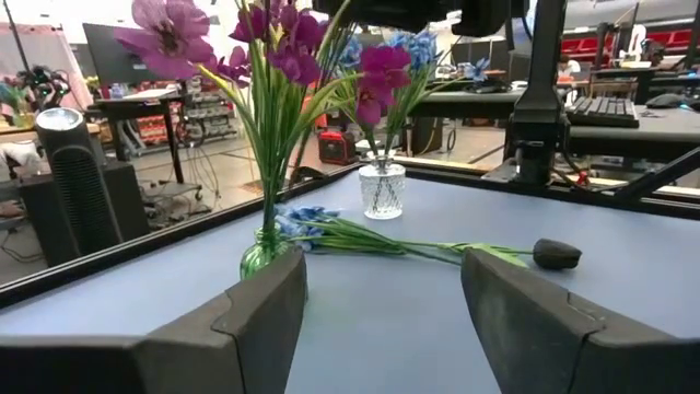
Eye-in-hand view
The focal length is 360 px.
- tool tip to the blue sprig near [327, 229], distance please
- My estimate: 363 millimeters.
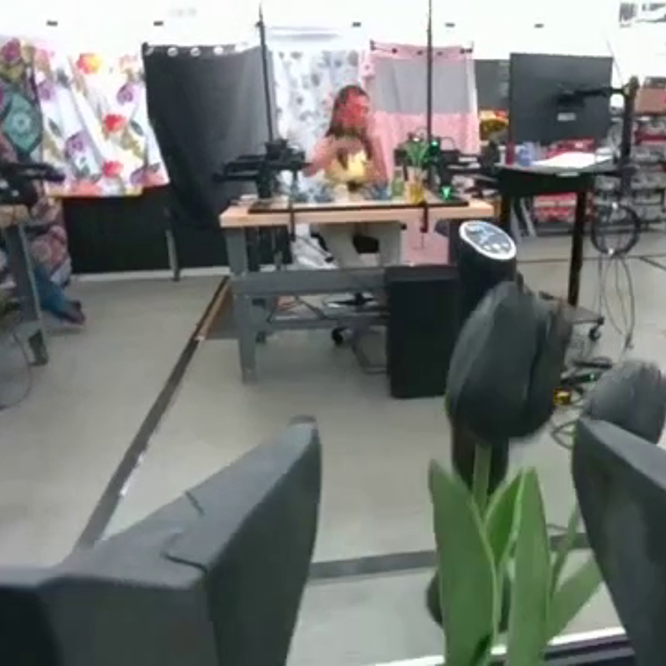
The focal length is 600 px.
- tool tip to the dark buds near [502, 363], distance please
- My estimate: 61 millimeters.
